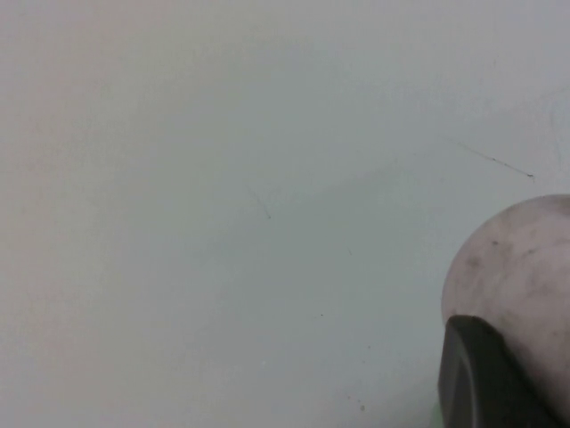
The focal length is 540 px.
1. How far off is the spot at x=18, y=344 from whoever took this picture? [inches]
17.9 inches
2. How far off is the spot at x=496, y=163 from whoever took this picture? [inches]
22.1 inches
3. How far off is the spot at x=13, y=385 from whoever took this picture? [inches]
18.1 inches
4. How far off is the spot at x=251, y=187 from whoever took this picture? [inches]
19.2 inches
